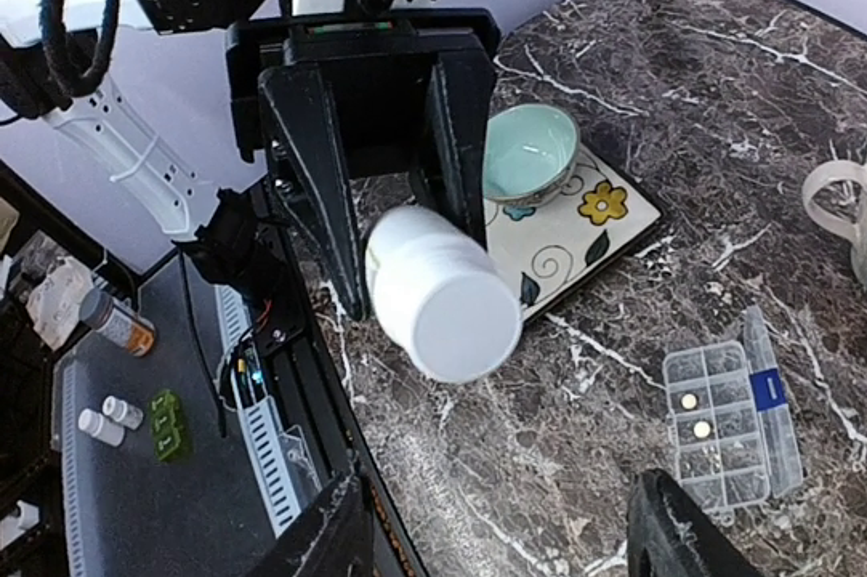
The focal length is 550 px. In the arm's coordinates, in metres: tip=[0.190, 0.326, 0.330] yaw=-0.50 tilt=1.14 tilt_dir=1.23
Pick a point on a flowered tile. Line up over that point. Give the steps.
Flowered tile: at (547, 249)
Where the gripper would land: (644, 559)
Offset right in the picture ~ -0.059 m
Offset up in the picture ~ 0.280 m
Picture right, in the arm's axes = (cos(yaw), sin(yaw)) = (cos(-0.50), sin(-0.50)) = (0.878, -0.479)
Picture up, in the arm's axes = (-sin(yaw), cos(yaw)) = (0.479, 0.878)
Move = offset right * picture right + offset up * picture up = -0.059 * (0.878, -0.479) + 0.280 * (0.479, 0.878) = (0.082, 0.274) m
Goal = tip + move = (0.190, 0.326) + (0.082, 0.274) = (0.272, 0.600) m
Distance to move = sqrt(0.082**2 + 0.274**2) = 0.286 m
Lined up already (within 0.02 m)? 0.286 >= 0.02, so no
